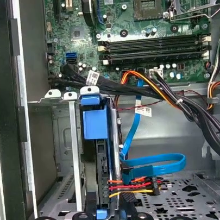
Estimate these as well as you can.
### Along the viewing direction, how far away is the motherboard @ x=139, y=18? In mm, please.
It's roughly 333 mm from the lens.

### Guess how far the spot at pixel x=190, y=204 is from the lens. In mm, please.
255 mm.

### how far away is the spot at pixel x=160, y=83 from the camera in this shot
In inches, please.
11.4 in, roughly.

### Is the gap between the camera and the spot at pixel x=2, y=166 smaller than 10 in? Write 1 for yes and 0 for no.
1

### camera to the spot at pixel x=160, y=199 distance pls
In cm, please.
Around 27.4 cm.

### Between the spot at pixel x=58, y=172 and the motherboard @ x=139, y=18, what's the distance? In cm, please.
Close to 27.3 cm.

